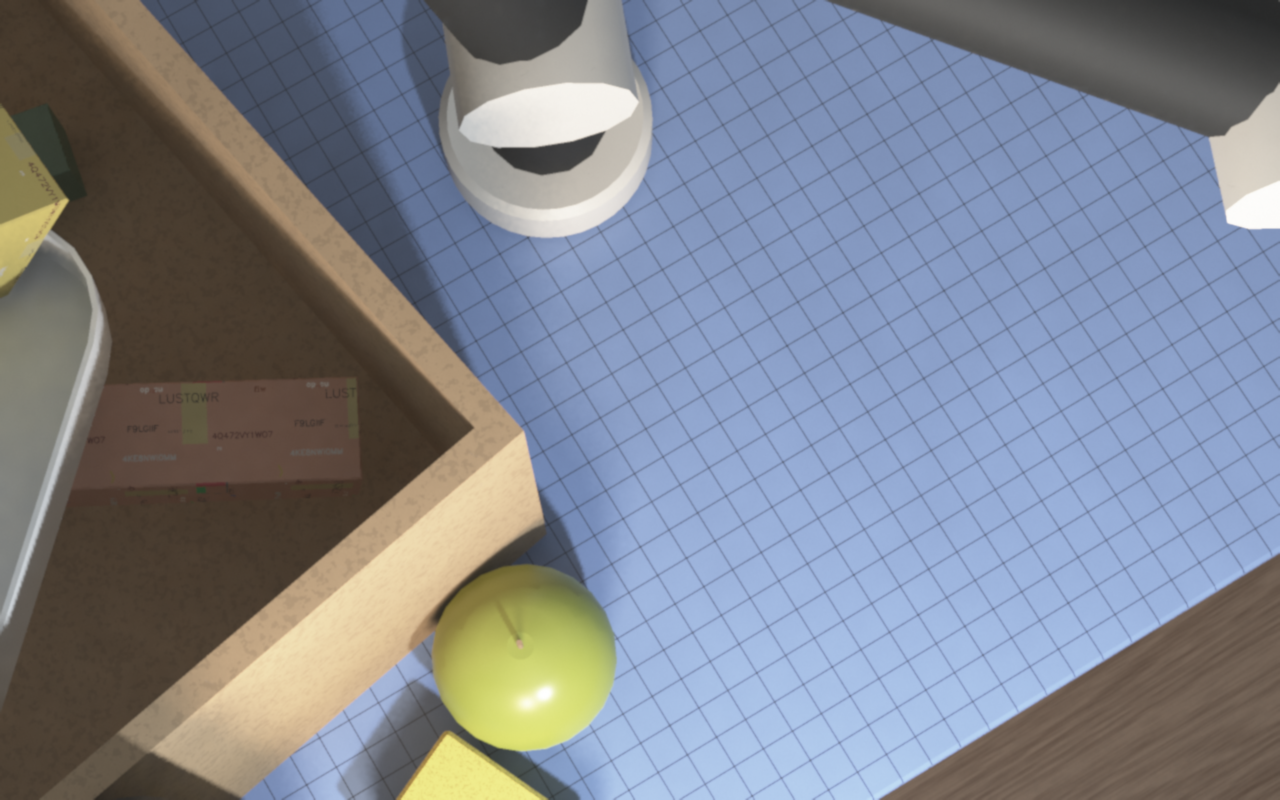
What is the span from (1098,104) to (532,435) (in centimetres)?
30.7

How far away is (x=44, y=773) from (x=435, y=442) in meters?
0.226

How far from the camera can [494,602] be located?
3.735ft

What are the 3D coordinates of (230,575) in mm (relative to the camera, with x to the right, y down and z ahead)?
(-184, 79, 1208)

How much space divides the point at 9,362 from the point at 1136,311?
0.506m

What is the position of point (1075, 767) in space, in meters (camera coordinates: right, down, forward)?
(0.296, 0.250, 1.830)

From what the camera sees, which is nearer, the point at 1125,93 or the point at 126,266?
the point at 1125,93

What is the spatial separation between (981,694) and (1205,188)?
25.9cm

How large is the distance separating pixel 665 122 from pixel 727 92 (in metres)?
0.033

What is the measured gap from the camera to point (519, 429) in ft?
3.281

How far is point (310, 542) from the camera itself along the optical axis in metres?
1.211

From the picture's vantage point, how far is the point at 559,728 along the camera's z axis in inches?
44.93

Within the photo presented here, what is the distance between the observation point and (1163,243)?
124.3 cm

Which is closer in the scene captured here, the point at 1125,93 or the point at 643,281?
the point at 1125,93

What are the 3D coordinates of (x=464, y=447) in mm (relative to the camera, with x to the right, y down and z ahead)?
(-65, 18, 999)

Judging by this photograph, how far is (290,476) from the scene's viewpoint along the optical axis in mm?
1122

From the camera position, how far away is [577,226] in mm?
1231

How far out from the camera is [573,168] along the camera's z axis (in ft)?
3.990

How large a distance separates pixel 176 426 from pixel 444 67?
243 millimetres

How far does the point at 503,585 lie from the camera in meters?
1.144
